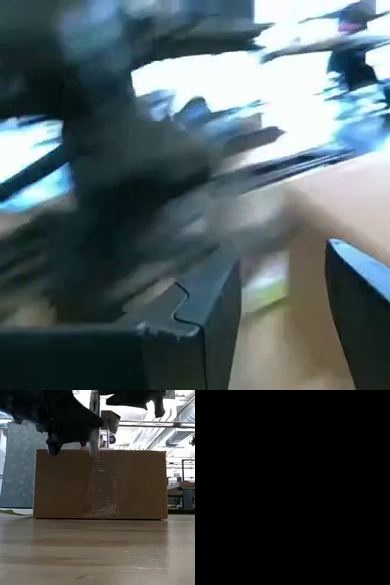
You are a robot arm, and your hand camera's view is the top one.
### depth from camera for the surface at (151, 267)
Roughly 17.4 cm.

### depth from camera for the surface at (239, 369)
Roughly 32.3 cm.

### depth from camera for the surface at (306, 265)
Roughly 27.1 cm.

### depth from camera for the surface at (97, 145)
Roughly 16.8 cm.

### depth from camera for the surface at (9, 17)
Roughly 16.4 cm.

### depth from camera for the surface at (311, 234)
Roughly 24.7 cm.

